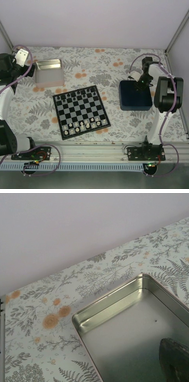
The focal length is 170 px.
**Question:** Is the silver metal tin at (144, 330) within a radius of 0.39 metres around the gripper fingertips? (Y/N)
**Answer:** Y

